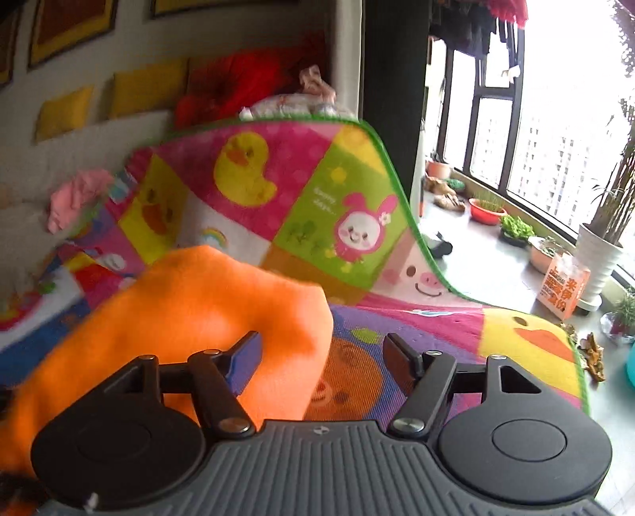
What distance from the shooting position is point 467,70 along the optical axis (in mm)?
2444

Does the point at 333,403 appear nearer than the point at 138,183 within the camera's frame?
Yes

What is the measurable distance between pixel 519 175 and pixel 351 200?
2.485 metres

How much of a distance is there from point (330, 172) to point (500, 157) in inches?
107.65

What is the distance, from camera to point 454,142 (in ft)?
9.980

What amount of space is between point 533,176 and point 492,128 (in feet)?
2.450

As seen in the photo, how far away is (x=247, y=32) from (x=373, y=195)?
1088 millimetres

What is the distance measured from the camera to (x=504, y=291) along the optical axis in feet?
4.463

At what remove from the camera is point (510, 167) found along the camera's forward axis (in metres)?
2.206

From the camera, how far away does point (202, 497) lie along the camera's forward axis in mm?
35

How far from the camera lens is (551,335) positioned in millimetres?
278

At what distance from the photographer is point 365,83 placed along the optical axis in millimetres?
826

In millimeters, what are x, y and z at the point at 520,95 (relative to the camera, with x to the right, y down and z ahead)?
(1747, -1517, 1826)

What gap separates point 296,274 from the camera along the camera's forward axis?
52.2 cm

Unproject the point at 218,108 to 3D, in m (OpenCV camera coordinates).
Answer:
(-0.315, -0.492, 0.782)

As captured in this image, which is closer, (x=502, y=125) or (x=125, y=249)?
(x=125, y=249)

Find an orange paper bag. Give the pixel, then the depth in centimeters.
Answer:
(563, 289), 107.5 centimeters

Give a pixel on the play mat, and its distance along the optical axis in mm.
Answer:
(297,191), 469 mm
